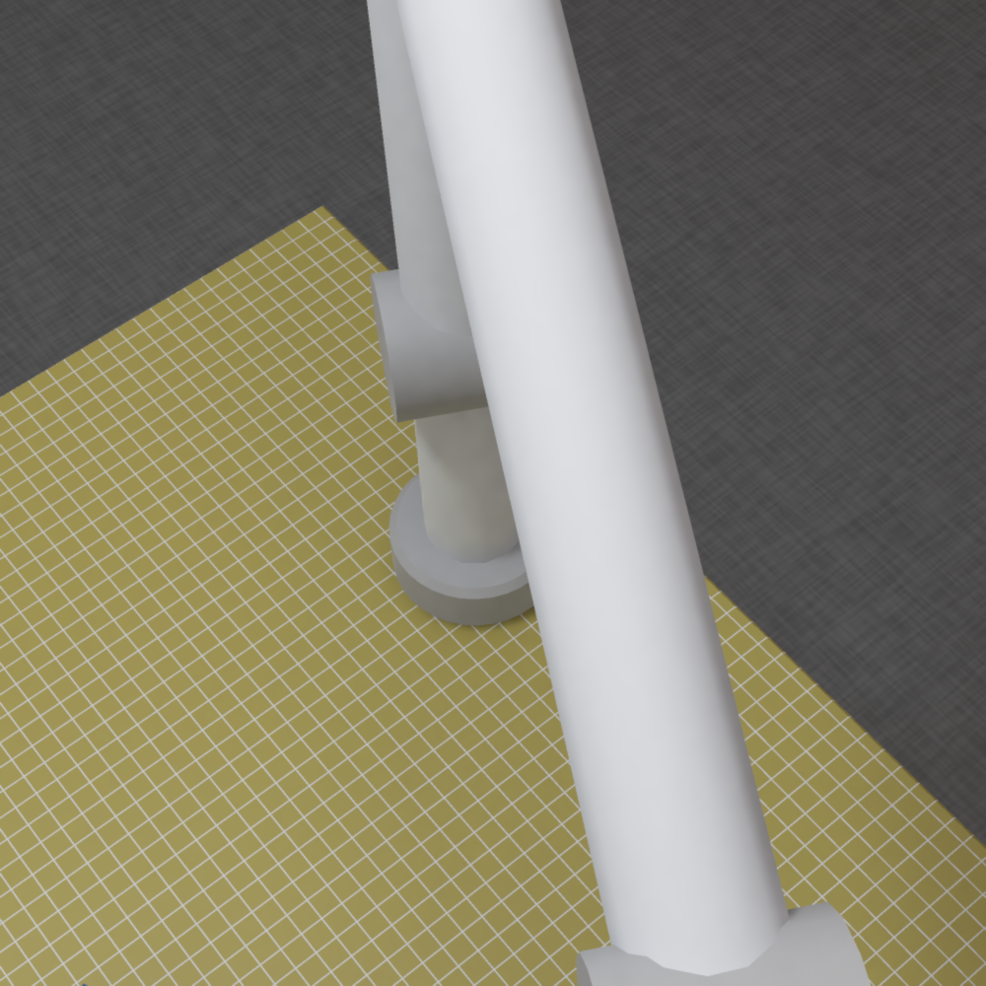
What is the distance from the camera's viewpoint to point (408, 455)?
40.75 inches

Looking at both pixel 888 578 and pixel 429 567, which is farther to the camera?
pixel 888 578

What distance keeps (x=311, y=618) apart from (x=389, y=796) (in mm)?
111

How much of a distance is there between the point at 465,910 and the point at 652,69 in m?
1.609

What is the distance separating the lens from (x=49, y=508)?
102.1 cm

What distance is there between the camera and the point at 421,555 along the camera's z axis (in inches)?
37.67

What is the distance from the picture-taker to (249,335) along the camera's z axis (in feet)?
3.560

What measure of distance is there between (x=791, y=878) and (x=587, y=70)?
5.201ft

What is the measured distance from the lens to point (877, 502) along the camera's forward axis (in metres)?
1.942

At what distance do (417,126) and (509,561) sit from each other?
29.1cm

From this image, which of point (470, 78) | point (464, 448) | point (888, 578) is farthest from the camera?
point (888, 578)

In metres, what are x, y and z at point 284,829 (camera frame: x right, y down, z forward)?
(-0.102, 0.165, 0.912)

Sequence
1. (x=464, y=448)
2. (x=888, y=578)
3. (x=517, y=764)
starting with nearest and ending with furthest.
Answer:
(x=464, y=448)
(x=517, y=764)
(x=888, y=578)

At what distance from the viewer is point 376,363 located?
1.072 meters

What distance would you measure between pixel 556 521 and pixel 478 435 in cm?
31.5

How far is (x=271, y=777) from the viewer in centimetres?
92.7

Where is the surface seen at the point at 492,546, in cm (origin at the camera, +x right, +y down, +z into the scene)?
(0.0, 2.7, 94.4)

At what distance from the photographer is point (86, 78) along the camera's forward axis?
2.321 metres

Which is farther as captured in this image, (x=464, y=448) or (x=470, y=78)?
(x=464, y=448)

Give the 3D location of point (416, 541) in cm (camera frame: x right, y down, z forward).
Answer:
(-4.0, 2.5, 96.2)

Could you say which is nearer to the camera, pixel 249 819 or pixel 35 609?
pixel 249 819

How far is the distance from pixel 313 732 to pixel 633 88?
1.508 metres

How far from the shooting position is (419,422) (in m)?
0.874
